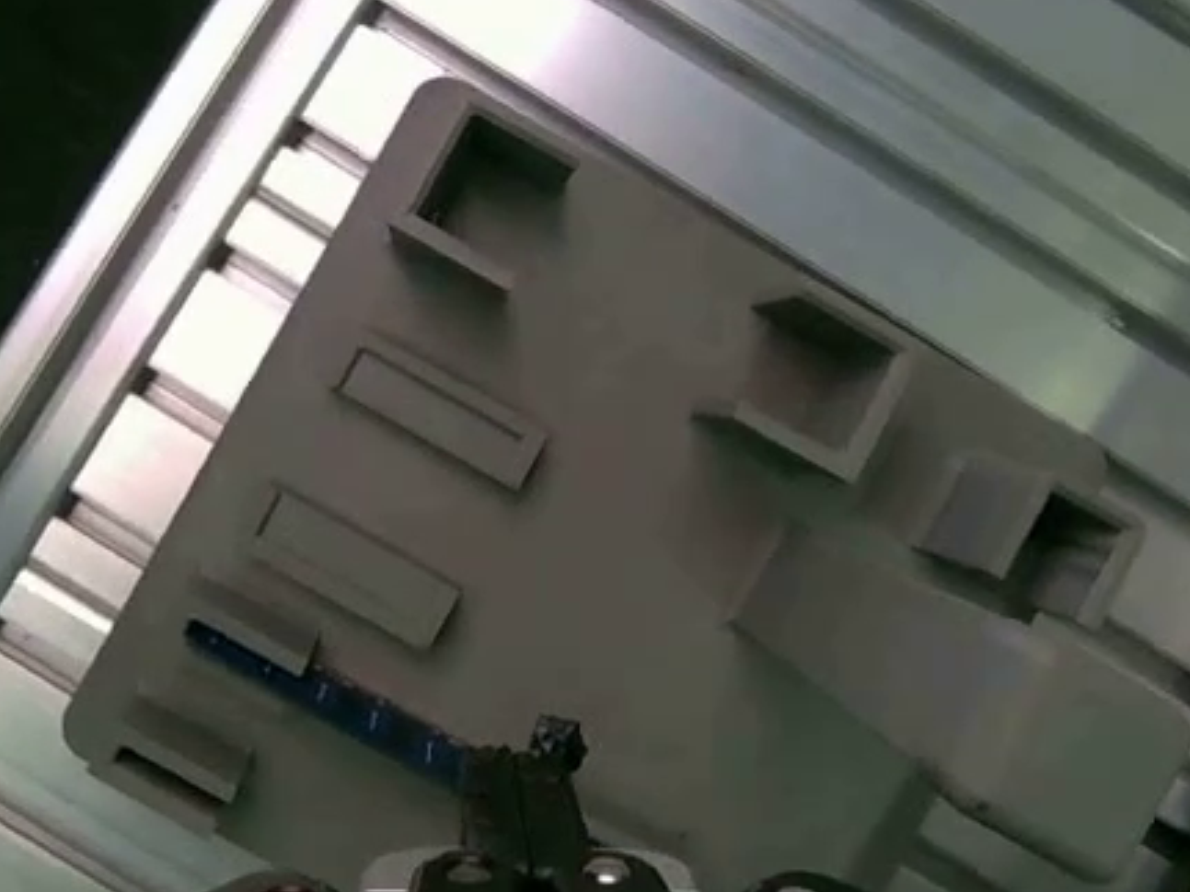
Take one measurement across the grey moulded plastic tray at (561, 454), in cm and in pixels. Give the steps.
Actual span ≈ 21.0 cm
Opposite edges: (240, 400), (1089, 874)
Apparent span = √((1089 - 240)² + (874 - 400)²) = 972 px
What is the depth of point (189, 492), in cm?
29.1
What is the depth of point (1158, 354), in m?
0.304
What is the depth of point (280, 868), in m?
0.289
